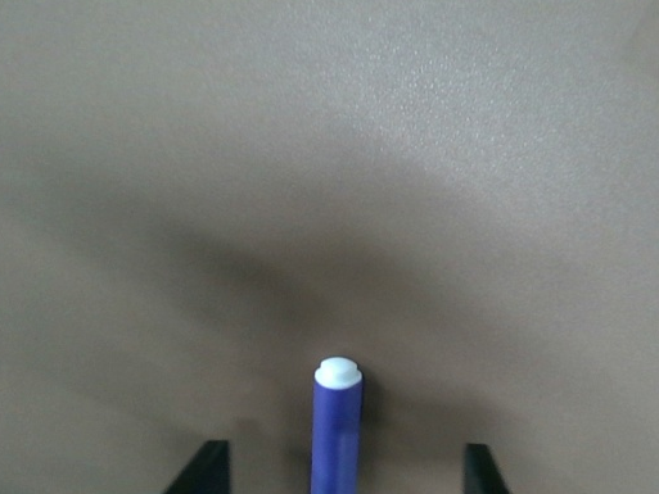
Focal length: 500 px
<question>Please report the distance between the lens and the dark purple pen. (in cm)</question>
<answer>15.7cm.</answer>
